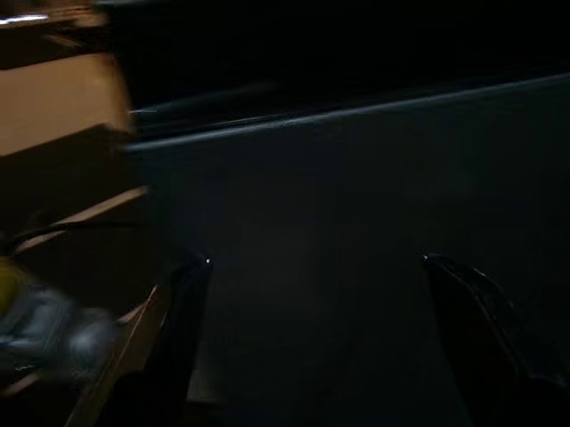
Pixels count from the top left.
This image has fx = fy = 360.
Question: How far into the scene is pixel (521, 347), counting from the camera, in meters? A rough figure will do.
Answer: 0.07 meters

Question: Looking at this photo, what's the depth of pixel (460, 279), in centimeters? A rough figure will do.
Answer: 9 centimeters

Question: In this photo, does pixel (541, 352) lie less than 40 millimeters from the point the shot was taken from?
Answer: no

